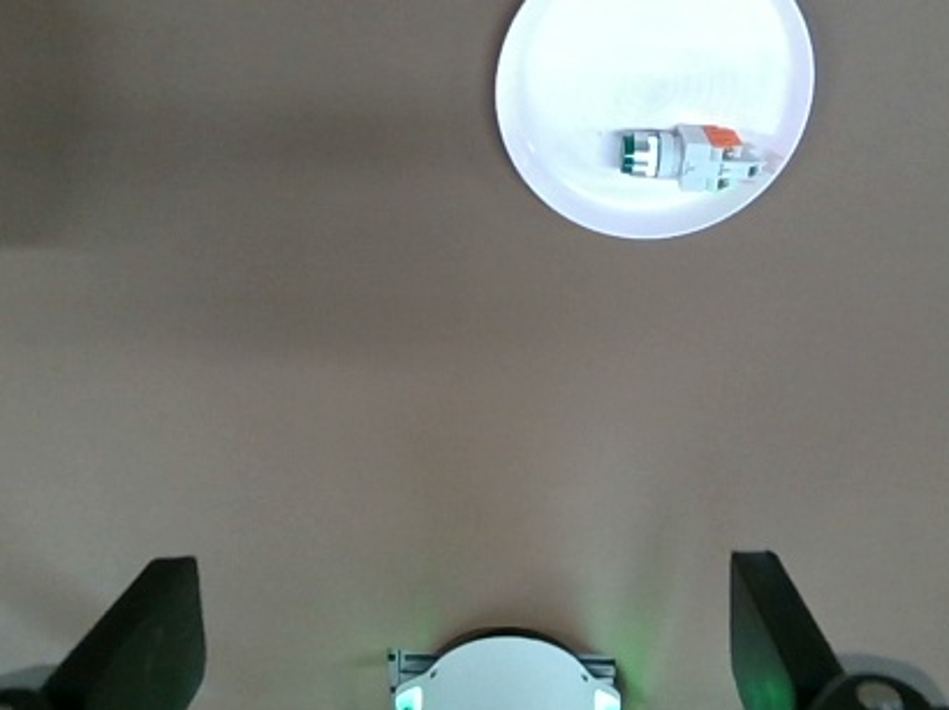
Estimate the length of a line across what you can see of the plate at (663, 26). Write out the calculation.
Physical size ≈ 18.4 cm
Edge pixels: (496, 83), (811, 83)
Apparent size = 811 − 496 = 315 px
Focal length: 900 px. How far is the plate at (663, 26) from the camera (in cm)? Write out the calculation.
Distance = focal length × physical size / apparent size = 900 × 18.4 / 315 = 52.6 cm
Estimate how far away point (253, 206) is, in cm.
56.3
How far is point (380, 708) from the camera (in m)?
0.77
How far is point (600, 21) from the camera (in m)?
0.51
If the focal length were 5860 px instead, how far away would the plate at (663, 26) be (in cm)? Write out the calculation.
Distance = focal length × physical size / apparent size = 5860 × 18.4 / 315 = 342.3 cm
